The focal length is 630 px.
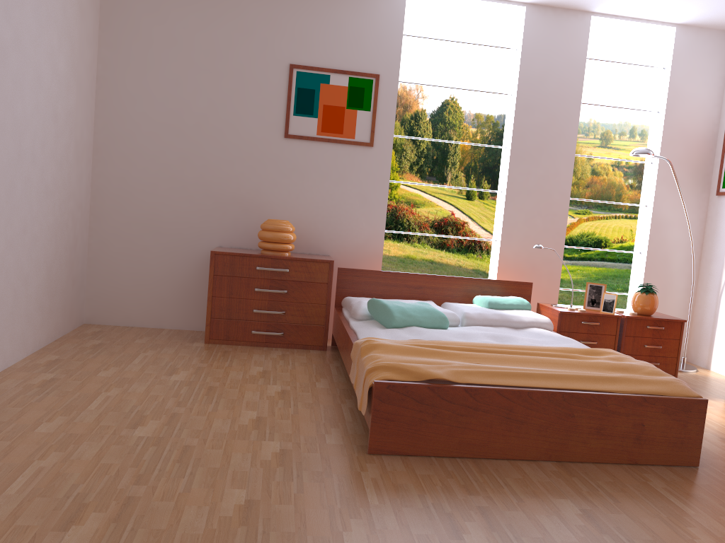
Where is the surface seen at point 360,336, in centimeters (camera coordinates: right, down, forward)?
(-1, 35, 335)

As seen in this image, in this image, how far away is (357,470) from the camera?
232 cm

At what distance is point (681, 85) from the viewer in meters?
4.82

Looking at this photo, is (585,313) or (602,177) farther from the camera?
(602,177)

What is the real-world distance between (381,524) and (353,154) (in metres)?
3.11

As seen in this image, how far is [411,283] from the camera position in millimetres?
4454

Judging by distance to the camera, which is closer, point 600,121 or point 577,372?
point 577,372

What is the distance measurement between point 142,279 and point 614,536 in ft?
11.5

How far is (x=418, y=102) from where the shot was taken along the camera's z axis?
667 centimetres

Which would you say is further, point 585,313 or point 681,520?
point 585,313

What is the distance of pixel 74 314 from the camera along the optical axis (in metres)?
4.23

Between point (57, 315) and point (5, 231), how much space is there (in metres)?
0.96

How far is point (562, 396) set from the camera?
2.56 metres

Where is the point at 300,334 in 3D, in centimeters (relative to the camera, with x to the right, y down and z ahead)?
(-42, 43, 424)

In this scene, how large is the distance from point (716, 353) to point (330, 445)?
3542 mm

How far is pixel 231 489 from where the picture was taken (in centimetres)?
207

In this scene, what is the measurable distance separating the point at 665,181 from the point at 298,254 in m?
2.91

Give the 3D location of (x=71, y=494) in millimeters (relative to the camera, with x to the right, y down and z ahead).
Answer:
(-902, 692, 1944)

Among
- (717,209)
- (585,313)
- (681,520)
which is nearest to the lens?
(681,520)

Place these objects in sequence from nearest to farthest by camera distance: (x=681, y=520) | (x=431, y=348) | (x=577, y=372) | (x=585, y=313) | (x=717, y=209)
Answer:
(x=681, y=520) < (x=577, y=372) < (x=431, y=348) < (x=585, y=313) < (x=717, y=209)

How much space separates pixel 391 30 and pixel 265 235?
174cm

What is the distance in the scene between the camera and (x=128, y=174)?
173 inches

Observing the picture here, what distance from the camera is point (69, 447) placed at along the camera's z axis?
7.52 ft
